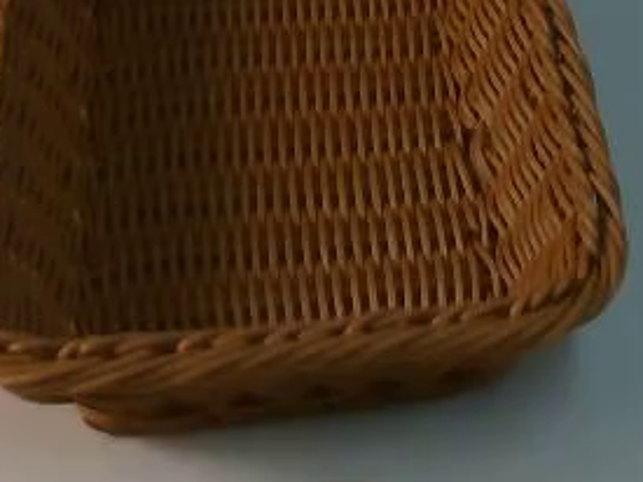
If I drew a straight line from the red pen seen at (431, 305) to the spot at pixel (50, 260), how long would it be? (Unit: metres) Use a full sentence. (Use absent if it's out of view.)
absent
If I drew a straight line from the spot at pixel (604, 368) to the spot at pixel (188, 314), how long would it be? (Unit: metres) Use a full sentence.
The segment joining the spot at pixel (604, 368) and the spot at pixel (188, 314) has a length of 0.137 m.
